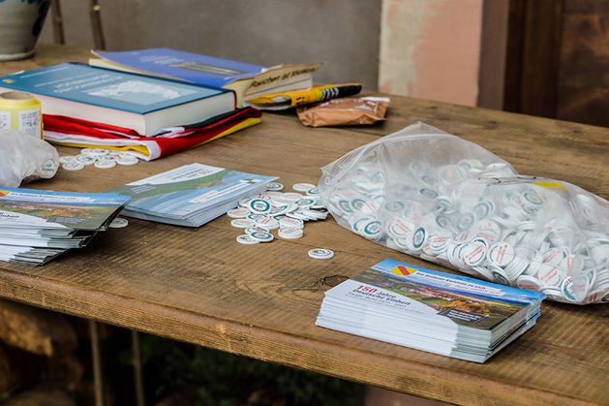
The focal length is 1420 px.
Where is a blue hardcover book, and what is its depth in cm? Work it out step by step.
Pixel: (185, 65)
Edge pixels: (96, 53), (258, 73)
Size in pixels = √((258 − 96)² + (73 − 53)²) = 163 px
Actual size ≈ 23.2 cm
Depth = focal length × actual size ÷ size in pixels = 1420 × 23.2 ÷ 163 = 202.1 cm
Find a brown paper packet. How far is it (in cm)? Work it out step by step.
Pixel: (345, 111)
Edge pixels: (298, 116), (388, 105)
Size in pixels = √((388 − 298)² + (116 − 105)²) = 91 px
Actual size ≈ 12.2 cm
Depth = focal length × actual size ÷ size in pixels = 1420 × 12.2 ÷ 91 = 190.4 cm
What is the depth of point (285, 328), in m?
1.303
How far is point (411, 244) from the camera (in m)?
1.434
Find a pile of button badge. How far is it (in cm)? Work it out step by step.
Pixel: (480, 226)
Edge pixels: (325, 185), (608, 261)
Size in pixels = √((608 − 325)² + (261 − 185)²) = 293 px
Actual size ≈ 29.1 cm
Depth = focal length × actual size ÷ size in pixels = 1420 × 29.1 ÷ 293 = 141.0 cm
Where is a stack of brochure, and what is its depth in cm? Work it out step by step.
Pixel: (430, 310)
Edge pixels: (323, 300), (534, 320)
Size in pixels = √((534 − 323)² + (320 − 300)²) = 212 px
Actual size ≈ 19.4 cm
Depth = focal length × actual size ÷ size in pixels = 1420 × 19.4 ÷ 212 = 129.9 cm
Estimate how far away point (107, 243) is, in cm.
145.0
